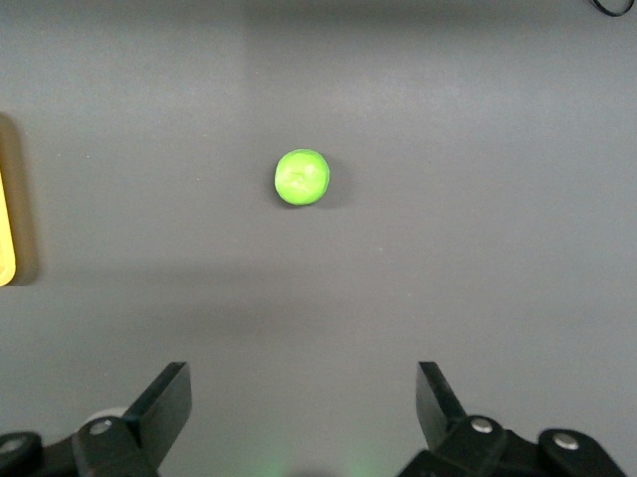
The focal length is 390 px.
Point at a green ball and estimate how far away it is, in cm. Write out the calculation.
Location: (302, 174)
Endpoints: (302, 149), (302, 205)
Size in pixels = 205 − 149 = 56 px
Physical size ≈ 7.1 cm
Distance = focal length × physical size ÷ size in pixels = 390 × 7.1 ÷ 56 = 49.4 cm
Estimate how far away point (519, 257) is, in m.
0.577
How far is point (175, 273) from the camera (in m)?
0.591
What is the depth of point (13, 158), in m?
0.558
